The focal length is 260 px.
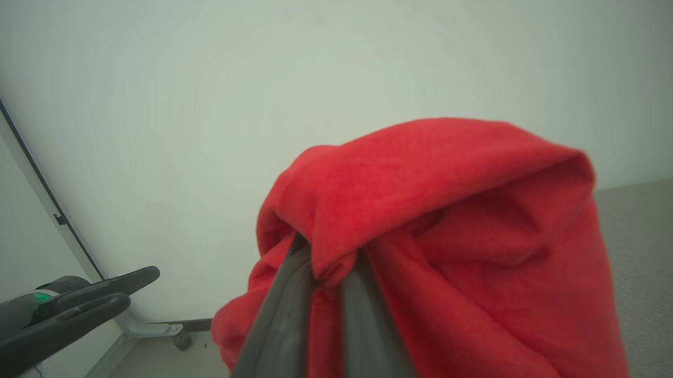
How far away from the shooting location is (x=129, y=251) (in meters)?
0.791

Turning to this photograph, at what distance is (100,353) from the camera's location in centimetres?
78.8

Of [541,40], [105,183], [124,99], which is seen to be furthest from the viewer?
[105,183]

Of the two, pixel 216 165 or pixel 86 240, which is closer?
pixel 216 165

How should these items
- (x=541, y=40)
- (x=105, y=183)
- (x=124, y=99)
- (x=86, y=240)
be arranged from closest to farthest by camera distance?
(x=541, y=40), (x=124, y=99), (x=105, y=183), (x=86, y=240)

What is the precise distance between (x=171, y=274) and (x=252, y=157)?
50.6 cm

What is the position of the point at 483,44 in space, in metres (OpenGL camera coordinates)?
(0.277, 0.309, -0.472)

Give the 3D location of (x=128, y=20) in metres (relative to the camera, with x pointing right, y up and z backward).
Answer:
(-0.433, 0.393, -0.510)

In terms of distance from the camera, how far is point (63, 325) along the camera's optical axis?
16.8 cm

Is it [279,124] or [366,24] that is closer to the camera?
[366,24]

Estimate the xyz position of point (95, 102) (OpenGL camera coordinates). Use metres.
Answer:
(-0.580, 0.258, -0.597)

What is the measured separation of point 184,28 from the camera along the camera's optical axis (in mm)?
510

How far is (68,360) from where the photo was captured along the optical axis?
702mm

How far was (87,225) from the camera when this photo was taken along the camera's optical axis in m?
0.765

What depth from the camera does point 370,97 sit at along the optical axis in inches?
21.18

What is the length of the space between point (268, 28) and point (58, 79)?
0.541 metres

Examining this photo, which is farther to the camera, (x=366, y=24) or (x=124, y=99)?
(x=124, y=99)

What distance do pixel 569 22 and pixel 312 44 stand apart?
1.555 feet

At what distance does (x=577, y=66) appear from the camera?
0.463m

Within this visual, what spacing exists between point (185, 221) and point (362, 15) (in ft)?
2.185

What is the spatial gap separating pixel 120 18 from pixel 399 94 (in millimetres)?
604

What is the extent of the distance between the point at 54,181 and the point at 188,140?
48.0cm

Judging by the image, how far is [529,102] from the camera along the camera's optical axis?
0.503 metres
